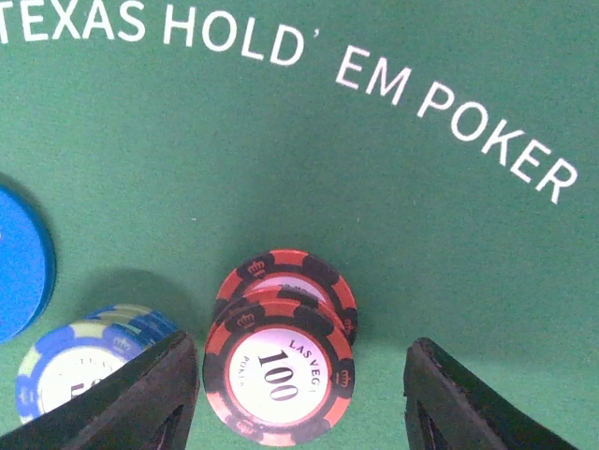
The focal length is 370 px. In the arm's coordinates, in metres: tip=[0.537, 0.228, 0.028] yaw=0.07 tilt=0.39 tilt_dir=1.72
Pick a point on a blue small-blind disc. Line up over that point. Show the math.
Blue small-blind disc: at (28, 260)
Where the gripper would land: (304, 354)
Offset right in the picture ≈ -0.077 m
Offset up in the picture ≈ 0.022 m
Picture right, in the arm's axes = (cos(yaw), sin(yaw)) = (cos(0.07), sin(0.07)) = (0.998, 0.070)
Picture up, in the arm's axes = (-sin(yaw), cos(yaw)) = (-0.070, 0.998)
Move = offset right × picture right + offset up × picture up = -0.077 × (0.998, 0.070) + 0.022 × (-0.070, 0.998) = (-0.078, 0.017) m
New position = tip + move = (0.537, 0.228) + (-0.078, 0.017) = (0.459, 0.245) m
Length of the move = √((-0.078)² + 0.017²) = 0.080 m
Lined up to begin with (within 0.02 m)? 0.080 ≥ 0.02, so no
